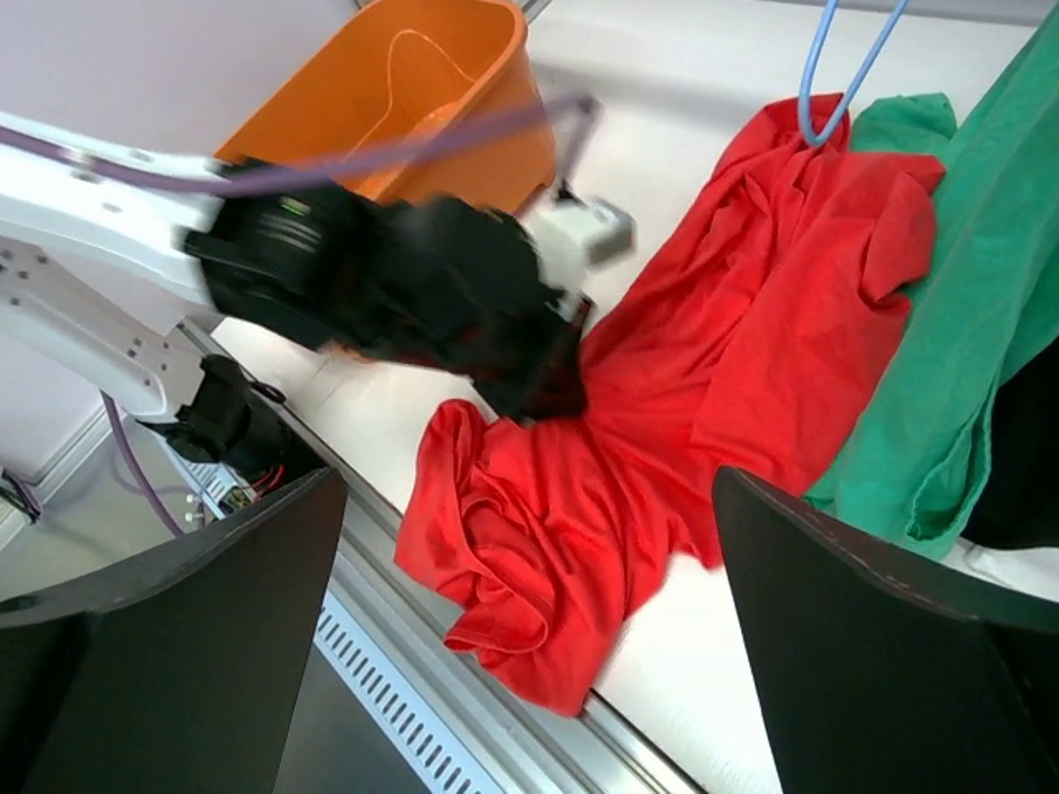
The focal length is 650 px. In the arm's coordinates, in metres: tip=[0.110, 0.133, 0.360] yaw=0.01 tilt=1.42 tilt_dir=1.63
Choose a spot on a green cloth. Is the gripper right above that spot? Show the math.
Green cloth: at (905, 478)
Spot straight below the gripper: (714, 679)
Error right in the image ≈ 0.127 m
Error up in the image ≈ 0.080 m
Image right, in the arm's axes = (cos(yaw), sin(yaw)) = (cos(0.01), sin(0.01)) = (1.000, 0.010)
Image up, in the arm's axes = (-sin(yaw), cos(yaw)) = (-0.010, 1.000)
Move = error right * image right + error up * image up = 0.127 * (1.000, 0.010) + 0.080 * (-0.010, 1.000) = (0.126, 0.081) m
Target = tip + move = (0.110, 0.133) + (0.126, 0.081) = (0.236, 0.214) m
Distance to move = sqrt(0.126^2 + 0.081^2) = 0.150 m
Lined up (within 0.02 m)? 0.150 >= 0.02, so no
